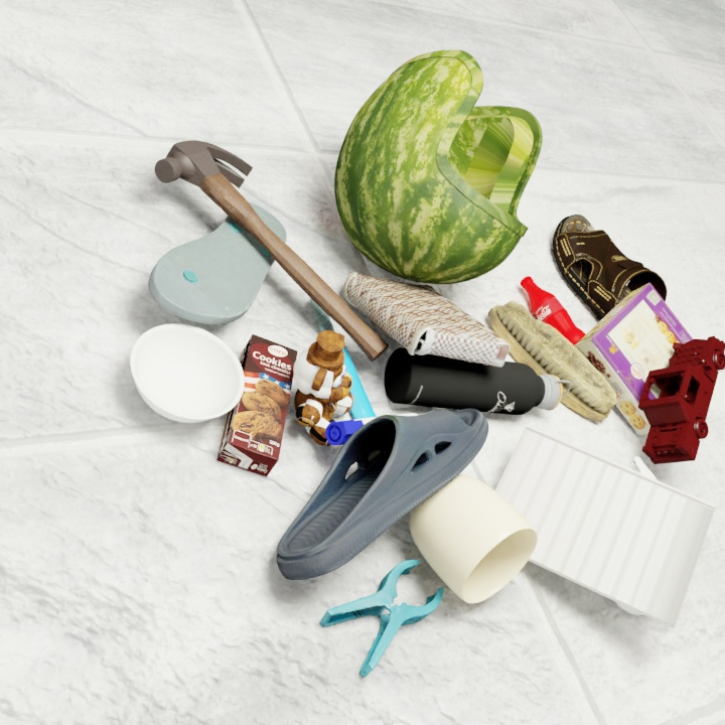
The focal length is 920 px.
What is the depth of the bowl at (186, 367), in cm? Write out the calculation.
Edges: (131, 373), (242, 373)
Real size: about 10.7 cm
Apparent size = 242 - 131 = 111 px
Depth = focal length * real size / apparent size = 920 * 10.7 / 111 = 88.7 cm
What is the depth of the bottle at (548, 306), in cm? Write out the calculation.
Edges: (519, 284), (584, 334)
Real size: about 10.7 cm
Apparent size = sqrt((584 - 519)^2 + (334 - 284)^2) = 82 px
Depth = focal length * real size / apparent size = 920 * 10.7 / 82 = 120.0 cm
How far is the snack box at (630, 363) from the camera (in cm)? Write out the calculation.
Edges: (579, 340), (647, 432)
Real size: about 14.6 cm
Apparent size = sqrt((647 - 579)^2 + (432 - 340)^2) = 114 px
Depth = focal length * real size / apparent size = 920 * 14.6 / 114 = 117.8 cm
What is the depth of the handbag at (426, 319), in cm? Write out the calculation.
Edges: (353, 271), (486, 365)
Real size: about 18.1 cm
Apparent size = sqrt((486 - 353)^2 + (365 - 271)^2) = 163 px
Depth = focal length * real size / apparent size = 920 * 18.1 / 163 = 102.2 cm
